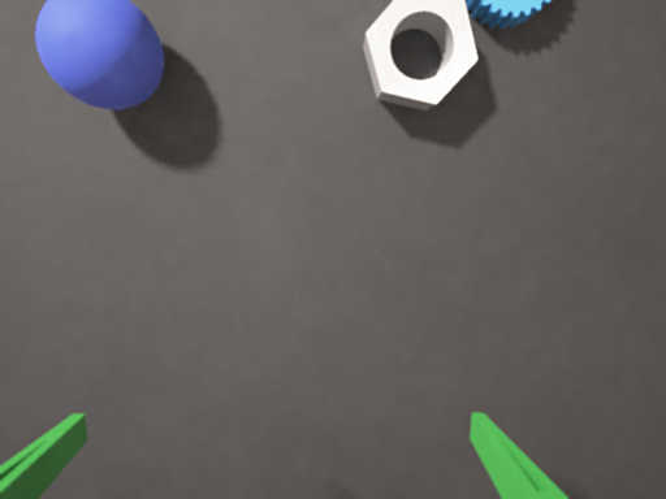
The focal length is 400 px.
How far from the camera would you say pixel (x=628, y=156) is?
A) 181 mm B) 50 mm C) 95 mm D) 346 mm
A
Roughly how far is the ball at pixel (x=100, y=51) from the nut at pixel (x=441, y=29) in the actual scene?
A) 79 mm B) 127 mm
B
How far away from the viewer does the nut at pixel (x=441, y=29) sit?
A) 161 mm B) 73 mm
A
Estimate how far pixel (x=628, y=156) lies from pixel (x=399, y=446) in the physical scene.
A) 378 mm B) 261 mm C) 181 mm
C
What is the true 3D distance from pixel (x=619, y=153) to pixel (x=429, y=437)?
A) 288 mm B) 167 mm
B
How far from the camera would you say the ball at pixel (x=100, y=51) is?
A) 138 mm B) 536 mm C) 272 mm
A
depth of pixel (x=445, y=246)
A) 110 mm B) 191 mm
B
